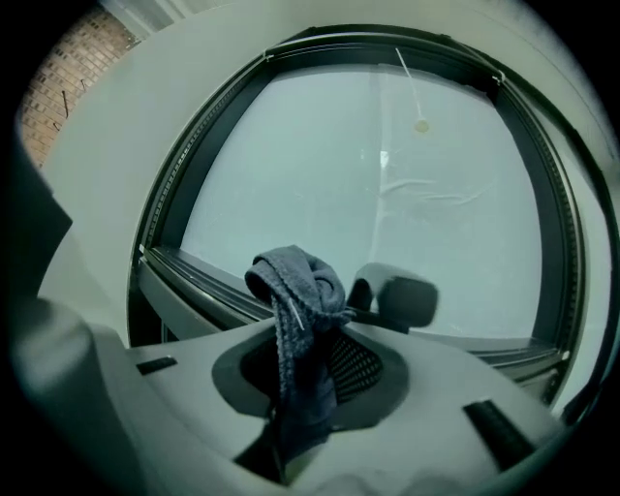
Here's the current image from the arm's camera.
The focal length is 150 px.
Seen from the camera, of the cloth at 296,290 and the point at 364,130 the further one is the point at 364,130.
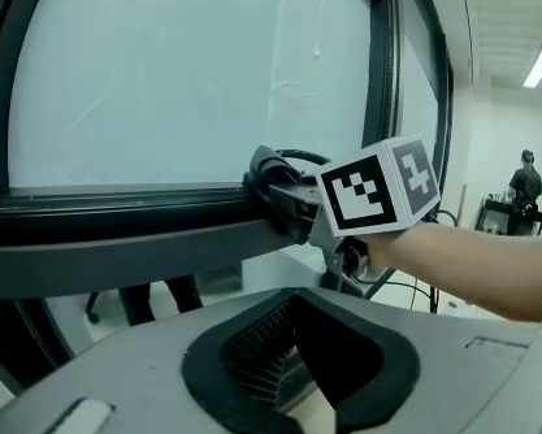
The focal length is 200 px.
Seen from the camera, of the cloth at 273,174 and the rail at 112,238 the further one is the cloth.
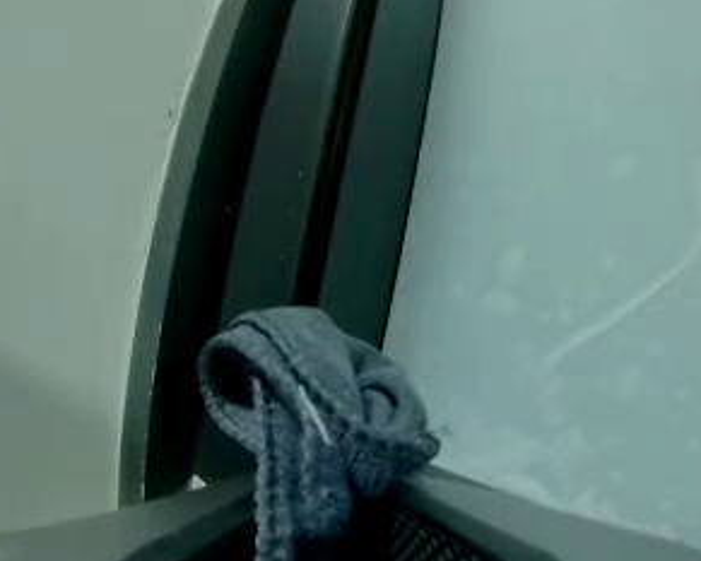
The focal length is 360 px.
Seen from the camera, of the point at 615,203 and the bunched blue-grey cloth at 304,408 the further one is the point at 615,203.
